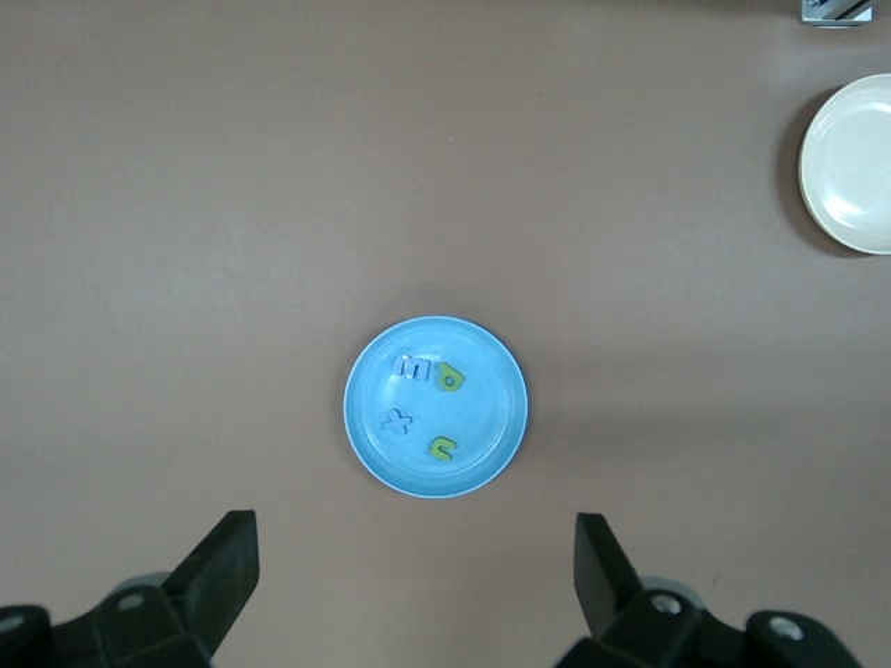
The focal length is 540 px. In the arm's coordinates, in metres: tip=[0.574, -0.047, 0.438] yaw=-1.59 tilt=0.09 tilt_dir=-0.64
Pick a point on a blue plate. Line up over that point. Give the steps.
Blue plate: pixel (435, 397)
Spot straight below the gripper: (420, 391)
Error right in the image: about 0.016 m
Error up in the image: about -0.007 m
Image right, in the arm's axes = (cos(yaw), sin(yaw)) = (cos(-1.59), sin(-1.59)) = (-0.019, -1.000)
Image up, in the arm's axes = (-sin(yaw), cos(yaw)) = (1.000, -0.019)
Move = error right * image right + error up * image up = 0.016 * (-0.019, -1.000) + (-0.007) * (1.000, -0.019) = (-0.007, -0.016) m
New position = tip + move = (0.574, -0.047) + (-0.007, -0.016) = (0.567, -0.063) m
Length of the move = sqrt((-0.007)^2 + (-0.016)^2) = 0.017 m
Lined up before moving (within 0.02 m)? 0.017 < 0.02, so yes
